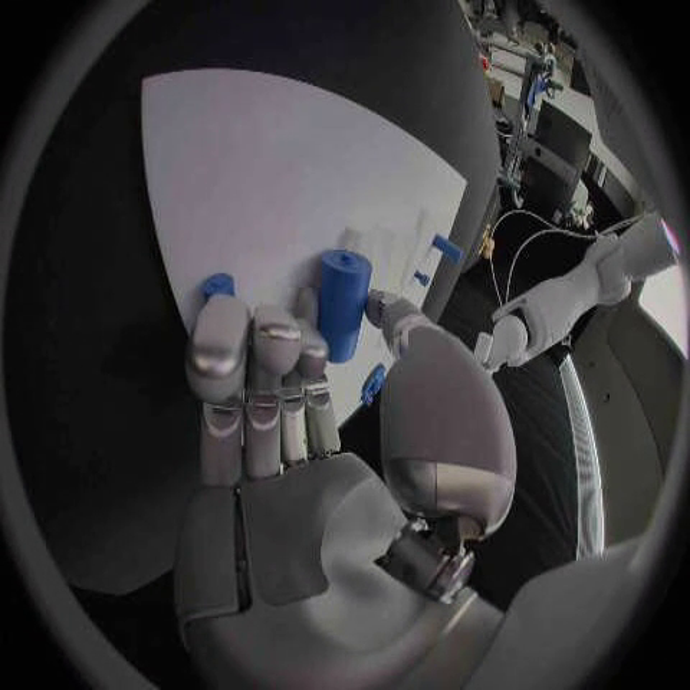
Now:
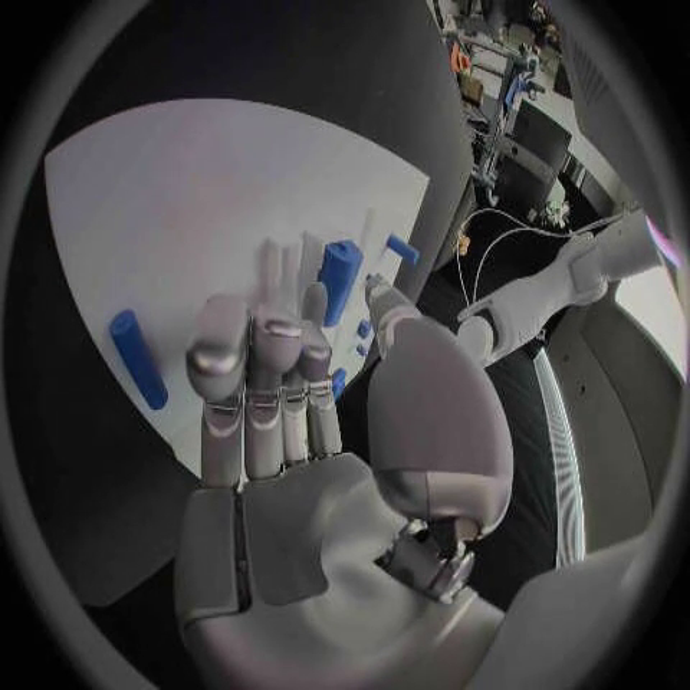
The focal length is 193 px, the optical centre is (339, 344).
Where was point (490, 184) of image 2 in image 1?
[515, 186]
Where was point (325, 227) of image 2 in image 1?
[389, 221]
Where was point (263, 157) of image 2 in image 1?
[349, 149]
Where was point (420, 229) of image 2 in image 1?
[459, 229]
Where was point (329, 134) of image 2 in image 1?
[397, 136]
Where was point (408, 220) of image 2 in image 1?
[450, 220]
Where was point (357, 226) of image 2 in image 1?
[409, 222]
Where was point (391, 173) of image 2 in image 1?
[439, 175]
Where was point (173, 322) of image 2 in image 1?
[255, 294]
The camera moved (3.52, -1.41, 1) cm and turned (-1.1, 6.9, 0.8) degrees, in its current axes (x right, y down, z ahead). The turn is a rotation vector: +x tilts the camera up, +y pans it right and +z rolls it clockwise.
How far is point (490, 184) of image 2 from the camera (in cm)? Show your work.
Match in image 1: (515, 186)
Lens distortion: too large to triangulate
Depth ~ 69.5 cm
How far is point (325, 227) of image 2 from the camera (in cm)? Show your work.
Match in image 1: (389, 221)
Lens distortion: too large to triangulate
Depth ~ 14.7 cm
